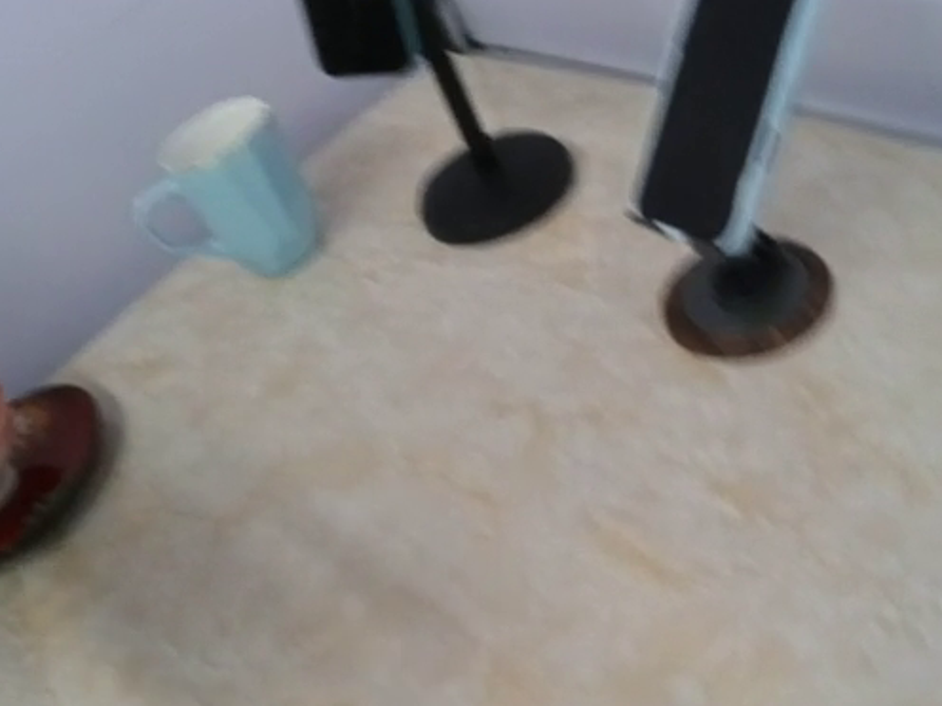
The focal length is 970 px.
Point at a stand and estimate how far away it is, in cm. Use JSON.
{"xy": [732, 306], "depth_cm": 50.8}
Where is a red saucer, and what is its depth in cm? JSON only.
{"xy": [59, 427], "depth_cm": 64.5}
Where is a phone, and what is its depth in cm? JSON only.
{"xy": [735, 57], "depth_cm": 43.4}
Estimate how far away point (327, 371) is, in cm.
60.1
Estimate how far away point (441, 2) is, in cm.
86.0
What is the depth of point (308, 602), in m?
0.48
